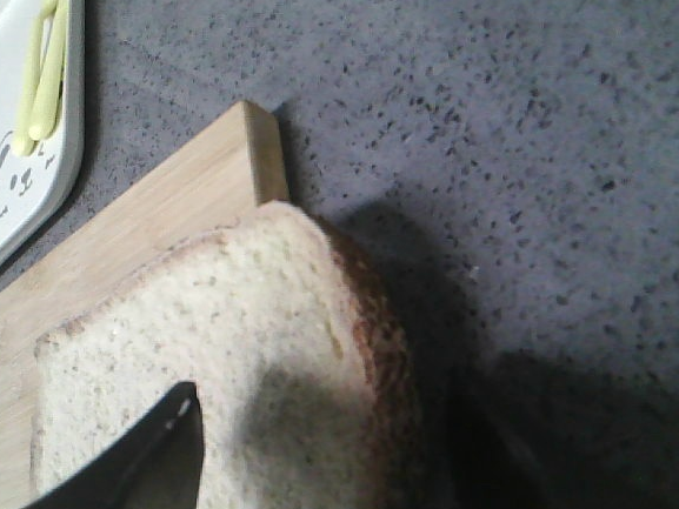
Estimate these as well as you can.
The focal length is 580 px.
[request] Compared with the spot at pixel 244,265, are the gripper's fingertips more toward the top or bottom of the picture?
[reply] bottom
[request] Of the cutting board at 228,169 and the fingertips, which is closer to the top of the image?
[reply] the cutting board at 228,169
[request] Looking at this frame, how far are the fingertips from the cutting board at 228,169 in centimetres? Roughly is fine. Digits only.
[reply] 10
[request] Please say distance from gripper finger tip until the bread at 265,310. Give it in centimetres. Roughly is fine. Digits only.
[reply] 3
